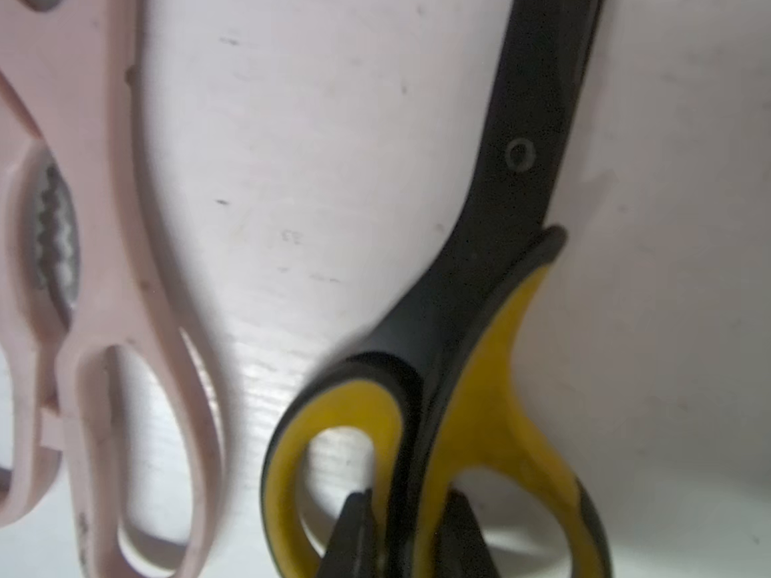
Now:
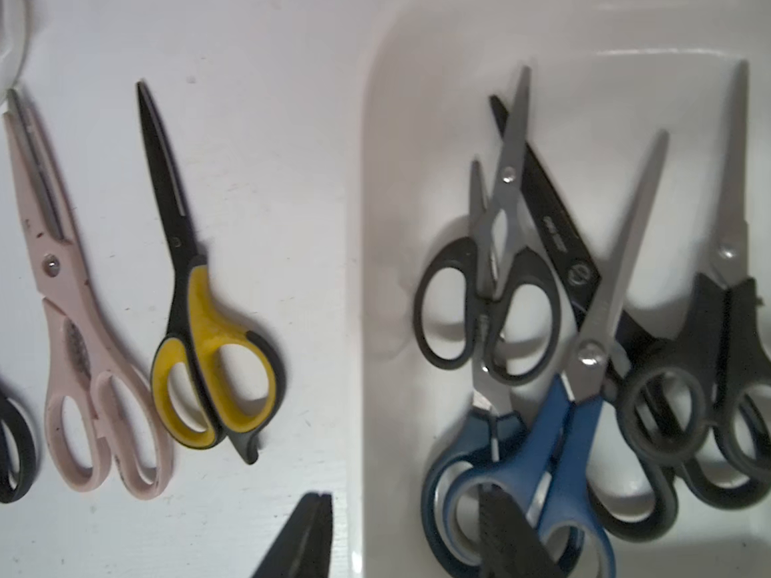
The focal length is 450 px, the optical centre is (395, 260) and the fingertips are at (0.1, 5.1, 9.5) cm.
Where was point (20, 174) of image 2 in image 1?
out of view
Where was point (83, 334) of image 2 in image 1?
[79, 208]
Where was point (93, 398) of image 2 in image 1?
[59, 370]
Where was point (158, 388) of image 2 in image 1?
[279, 460]
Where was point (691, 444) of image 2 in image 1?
out of view
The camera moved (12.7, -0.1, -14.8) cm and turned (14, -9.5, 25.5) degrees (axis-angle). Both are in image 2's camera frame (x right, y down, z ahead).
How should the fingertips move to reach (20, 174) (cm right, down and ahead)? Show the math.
Same point in image 1: out of view, so can't triangulate
Depth by eye ≈ 23.7 cm
Right of the camera ≈ -19.8 cm
Down from the camera ≈ -4.2 cm
Offset = (right, down, depth) − fingertips = (-19.8, -4.2, 23.7) − (0.1, 5.1, 9.5) = (-19.9, -9.3, 14.2) cm
Is that point where the fingertips would close? no
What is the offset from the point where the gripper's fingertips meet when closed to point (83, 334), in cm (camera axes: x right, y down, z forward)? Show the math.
Same point in image 1: (79, 208)
Lens distortion: small
Without the rotation = (79, 208) rotated by (-14, 9.5, -25.5) degrees = (200, 433)
Shift in x = 200 − 83 = 117 px
Pixels from centre = 200 − 395 = -195 px
Depth = (focal length × move right − pixels from centre × move ahead) / shift = (450 × 12.7 − (-195) × (-14.8)) / 117 = (5715 − 2886) / 117 = 2829 / 117 = 24.2 cm
Right of the camera ≈ -16.9 cm
Down from the camera ≈ 3.7 cm
Offset = (right, down, depth) − fingertips = (-16.9, 3.7, 24.2) − (0.1, 5.1, 9.5) = (-17.0, -1.4, 14.7) cm
Is that point where the fingertips would close? no
